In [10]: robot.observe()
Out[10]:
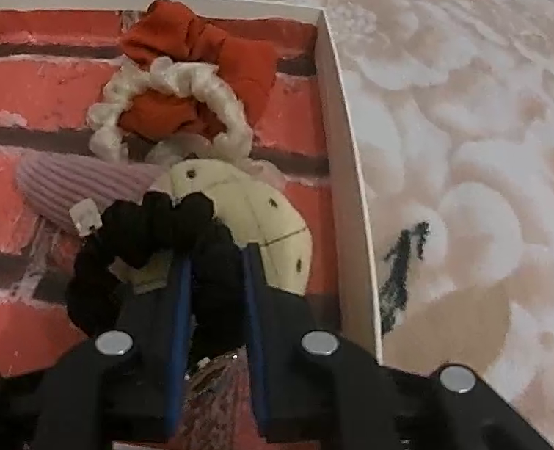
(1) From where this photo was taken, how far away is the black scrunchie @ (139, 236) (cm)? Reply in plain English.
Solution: Somewhere near 11.6 cm.
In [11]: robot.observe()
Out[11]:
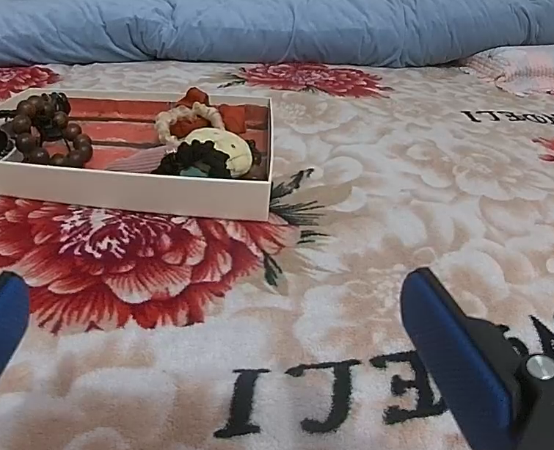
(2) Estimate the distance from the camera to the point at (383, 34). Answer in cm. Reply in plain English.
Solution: It's 86.1 cm away.
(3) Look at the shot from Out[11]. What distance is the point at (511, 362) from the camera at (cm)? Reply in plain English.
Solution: It's 7.4 cm away.
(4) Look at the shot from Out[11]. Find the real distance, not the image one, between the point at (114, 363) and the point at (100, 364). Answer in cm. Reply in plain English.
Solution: They're about 0.7 cm apart.
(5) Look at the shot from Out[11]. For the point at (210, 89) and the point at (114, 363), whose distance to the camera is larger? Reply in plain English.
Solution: The point at (210, 89) is further away.
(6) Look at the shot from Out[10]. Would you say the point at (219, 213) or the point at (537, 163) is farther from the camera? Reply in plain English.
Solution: It would be the point at (537, 163).
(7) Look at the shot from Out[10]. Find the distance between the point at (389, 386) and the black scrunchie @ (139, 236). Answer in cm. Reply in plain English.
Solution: I get 7.5 cm.
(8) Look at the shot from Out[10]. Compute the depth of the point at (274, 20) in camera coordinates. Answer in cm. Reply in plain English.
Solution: 25.1 cm, roughly.
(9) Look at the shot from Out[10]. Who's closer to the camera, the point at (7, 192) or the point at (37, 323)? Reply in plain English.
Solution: The nearer one is the point at (37, 323).
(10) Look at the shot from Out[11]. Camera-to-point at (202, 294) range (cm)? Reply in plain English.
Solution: Its depth is about 27.2 cm.
